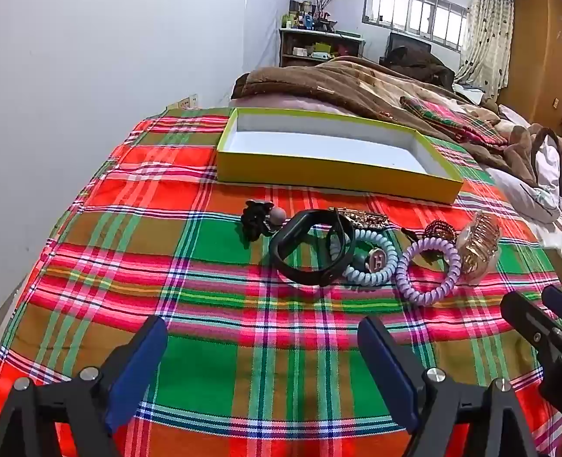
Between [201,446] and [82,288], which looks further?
[82,288]

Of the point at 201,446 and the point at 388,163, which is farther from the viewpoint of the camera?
the point at 388,163

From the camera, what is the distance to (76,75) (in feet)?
1.886

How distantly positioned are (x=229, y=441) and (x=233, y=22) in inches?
72.62

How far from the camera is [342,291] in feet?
0.586

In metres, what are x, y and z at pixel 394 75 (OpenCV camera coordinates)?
(0.793, -1.060, 1.503)

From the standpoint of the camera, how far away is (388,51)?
6.496 feet

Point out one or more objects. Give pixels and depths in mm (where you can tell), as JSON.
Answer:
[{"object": "black wristband", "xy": [311, 246], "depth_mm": 206}, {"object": "empty yellow box", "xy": [335, 175], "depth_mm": 257}, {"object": "gold clip", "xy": [365, 218], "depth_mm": 227}, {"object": "purple coil tie", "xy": [428, 270]}, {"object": "plaid cloth", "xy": [222, 381], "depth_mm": 123}, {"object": "black flower hair tie", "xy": [256, 218]}]

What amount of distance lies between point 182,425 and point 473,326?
209 millimetres

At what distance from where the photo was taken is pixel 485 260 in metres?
0.157

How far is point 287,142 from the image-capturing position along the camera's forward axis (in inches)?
13.43

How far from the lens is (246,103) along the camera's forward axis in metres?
0.575

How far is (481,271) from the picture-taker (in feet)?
0.514

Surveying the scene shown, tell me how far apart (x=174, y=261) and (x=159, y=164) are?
0.150 m

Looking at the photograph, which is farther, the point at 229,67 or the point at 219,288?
the point at 229,67

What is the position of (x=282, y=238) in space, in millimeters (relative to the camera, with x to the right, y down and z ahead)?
(1, 7, 187)

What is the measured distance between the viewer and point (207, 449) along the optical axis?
0.308 ft

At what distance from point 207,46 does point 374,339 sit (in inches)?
61.35
